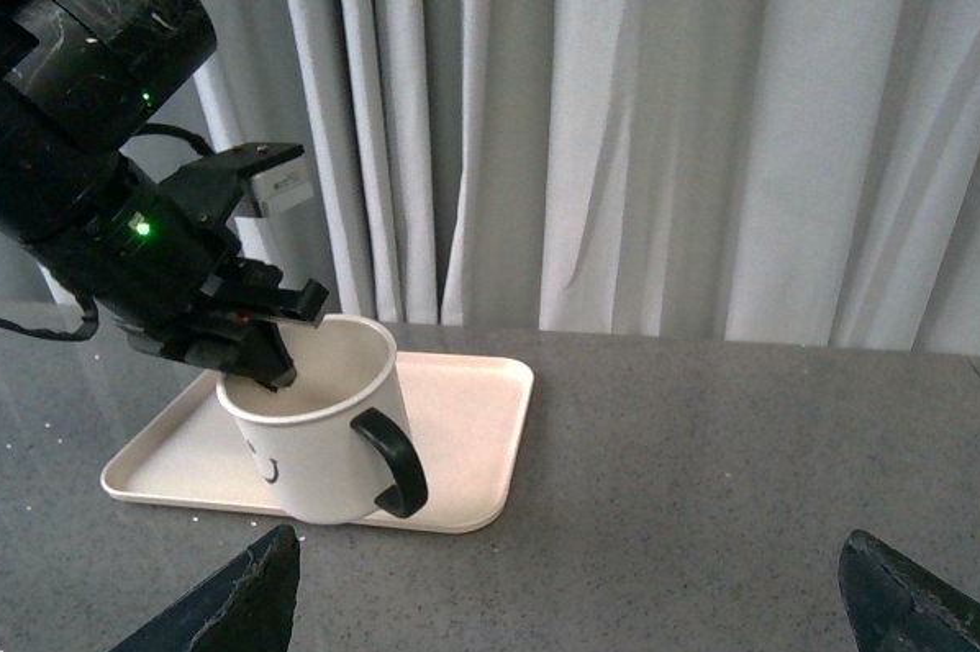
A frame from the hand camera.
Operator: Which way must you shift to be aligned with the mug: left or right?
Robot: Left
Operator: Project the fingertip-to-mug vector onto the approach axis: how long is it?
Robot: 20.0 cm
